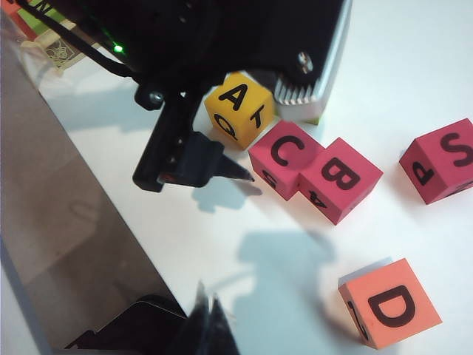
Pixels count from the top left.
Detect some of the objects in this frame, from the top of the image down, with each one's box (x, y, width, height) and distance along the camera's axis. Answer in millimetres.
- yellow letter block: [204, 72, 69, 77]; 335 mm
- red letter block: [400, 118, 73, 86]; 287 mm
- red letter block: [249, 121, 75, 79]; 310 mm
- red letter block: [299, 138, 84, 87]; 295 mm
- red letter block: [338, 259, 104, 90]; 253 mm

